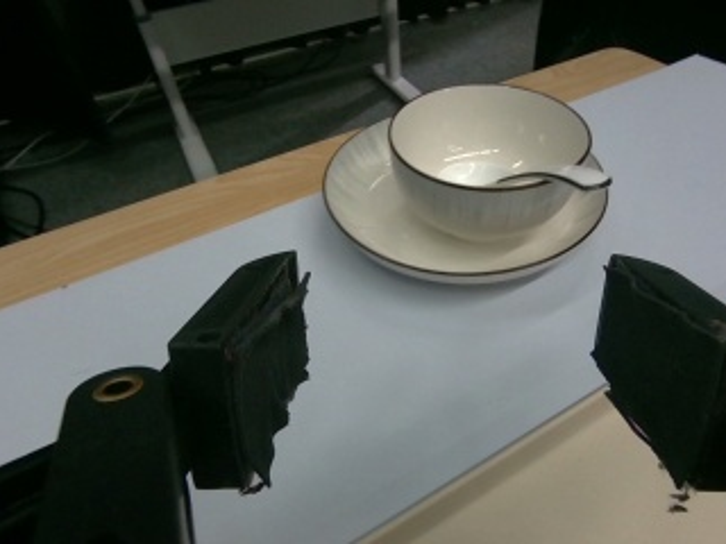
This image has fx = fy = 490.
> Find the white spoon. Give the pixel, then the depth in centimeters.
(554, 177), 23.2 centimeters
